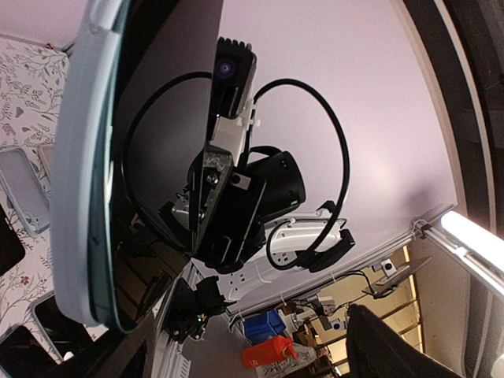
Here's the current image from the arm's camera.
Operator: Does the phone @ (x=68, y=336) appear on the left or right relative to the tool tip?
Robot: left
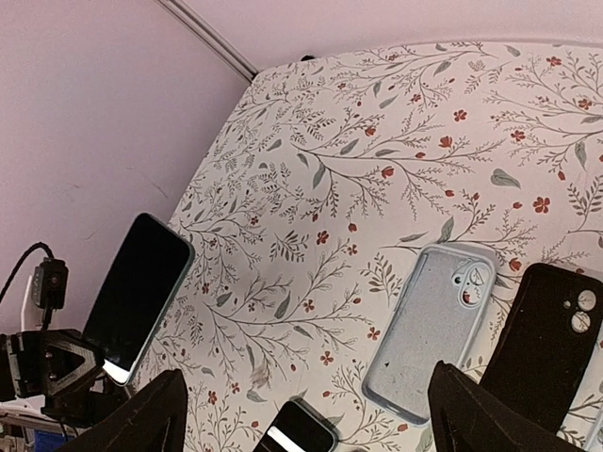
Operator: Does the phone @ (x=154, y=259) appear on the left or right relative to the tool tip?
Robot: left
